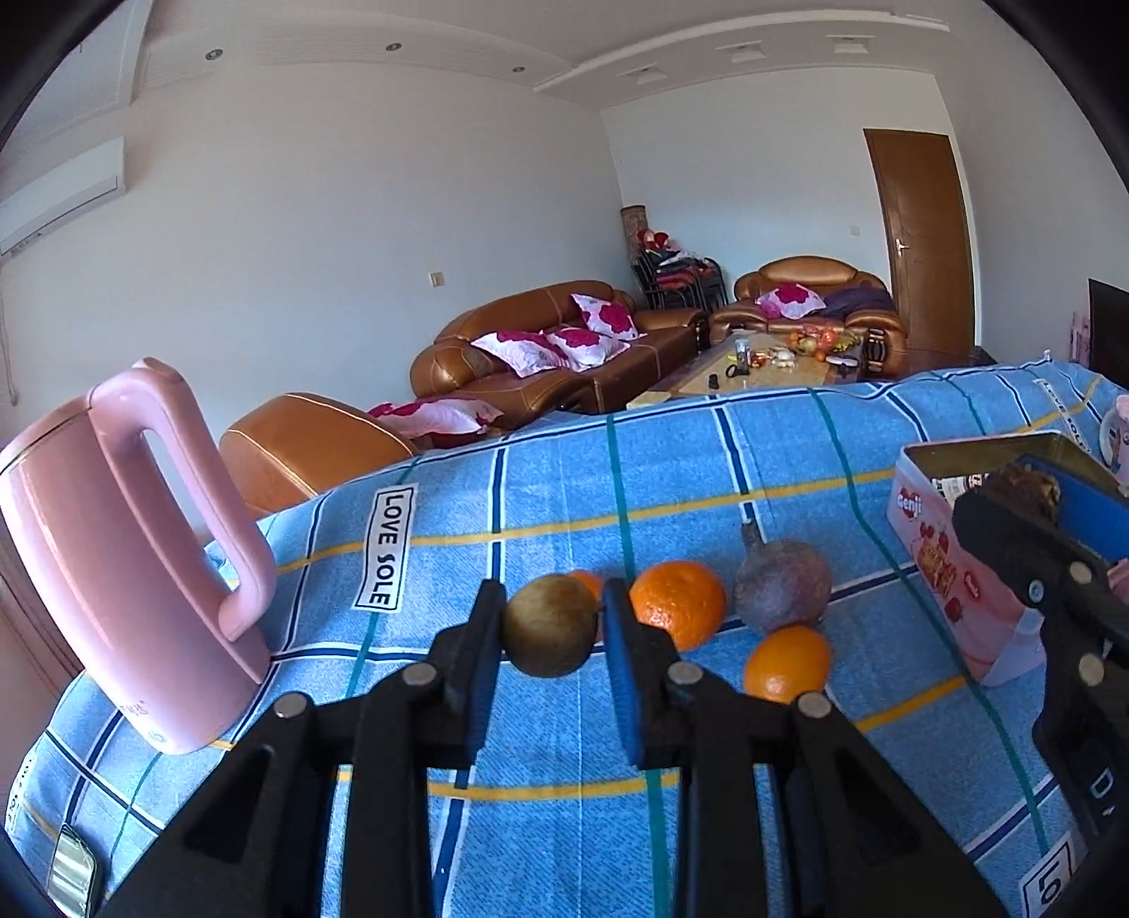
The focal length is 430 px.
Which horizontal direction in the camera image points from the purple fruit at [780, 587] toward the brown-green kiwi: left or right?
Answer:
left
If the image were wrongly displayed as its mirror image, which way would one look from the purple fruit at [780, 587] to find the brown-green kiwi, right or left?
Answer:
right
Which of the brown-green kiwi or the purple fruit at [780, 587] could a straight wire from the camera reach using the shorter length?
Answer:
the brown-green kiwi
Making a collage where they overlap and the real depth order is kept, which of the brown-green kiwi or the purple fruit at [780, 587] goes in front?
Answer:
the brown-green kiwi
